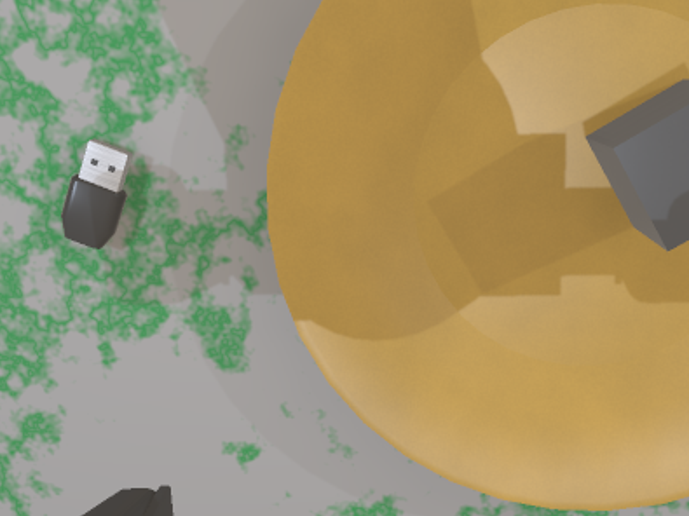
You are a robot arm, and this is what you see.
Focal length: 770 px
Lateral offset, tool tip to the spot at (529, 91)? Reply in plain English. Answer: To be in line with the spot at (529, 91), the fingertips should slide 0.025 meters right.
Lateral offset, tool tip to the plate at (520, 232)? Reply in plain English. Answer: To be in line with the plate at (520, 232), the fingertips should slide 0.024 meters right.
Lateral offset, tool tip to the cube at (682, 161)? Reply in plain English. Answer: To be in line with the cube at (682, 161), the fingertips should slide 0.058 meters right.
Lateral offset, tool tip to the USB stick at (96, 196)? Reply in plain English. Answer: To be in line with the USB stick at (96, 196), the fingertips should slide 0.101 meters left.
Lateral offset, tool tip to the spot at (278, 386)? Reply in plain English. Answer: To be in line with the spot at (278, 386), the fingertips should slide 0.051 meters left.
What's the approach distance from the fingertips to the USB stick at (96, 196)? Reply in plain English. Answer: The fingertips would come level with the USB stick at (96, 196) after a forward move of 0.111 meters.
